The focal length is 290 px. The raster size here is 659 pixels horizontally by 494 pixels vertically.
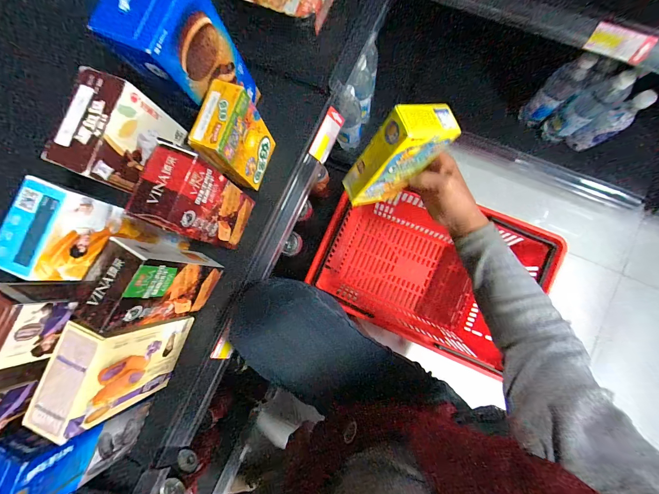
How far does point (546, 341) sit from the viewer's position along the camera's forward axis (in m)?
0.368

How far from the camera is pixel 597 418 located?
25.1 cm

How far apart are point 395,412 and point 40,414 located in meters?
0.444

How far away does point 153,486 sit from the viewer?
48.5 cm

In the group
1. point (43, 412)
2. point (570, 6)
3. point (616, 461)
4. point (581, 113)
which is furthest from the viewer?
point (581, 113)

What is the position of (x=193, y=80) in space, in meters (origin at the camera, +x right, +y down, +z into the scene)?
(-0.173, -0.212, 0.371)

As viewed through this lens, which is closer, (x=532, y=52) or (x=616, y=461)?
(x=616, y=461)

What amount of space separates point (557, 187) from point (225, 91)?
113.3cm

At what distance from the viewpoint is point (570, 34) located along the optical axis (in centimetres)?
60.7

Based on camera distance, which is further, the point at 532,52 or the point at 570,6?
the point at 532,52

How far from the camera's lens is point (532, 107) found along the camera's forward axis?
74.3cm

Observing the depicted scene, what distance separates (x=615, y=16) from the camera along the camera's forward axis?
0.513 m

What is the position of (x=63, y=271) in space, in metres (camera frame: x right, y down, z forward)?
(-0.277, 0.026, 0.303)

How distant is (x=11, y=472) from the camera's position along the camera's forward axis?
30.2cm

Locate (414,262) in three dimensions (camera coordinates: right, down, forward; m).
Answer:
(0.253, 0.046, 0.873)

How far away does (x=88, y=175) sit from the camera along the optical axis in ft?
0.969

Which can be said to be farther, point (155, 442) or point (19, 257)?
point (155, 442)

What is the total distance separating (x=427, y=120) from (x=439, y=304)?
64.0cm

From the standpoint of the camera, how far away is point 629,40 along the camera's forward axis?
488 millimetres

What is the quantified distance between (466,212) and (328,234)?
320 mm

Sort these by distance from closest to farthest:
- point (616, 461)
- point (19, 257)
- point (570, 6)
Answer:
point (616, 461)
point (19, 257)
point (570, 6)

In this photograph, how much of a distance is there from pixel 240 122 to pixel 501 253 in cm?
39.5

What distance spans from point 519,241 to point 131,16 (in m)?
0.761
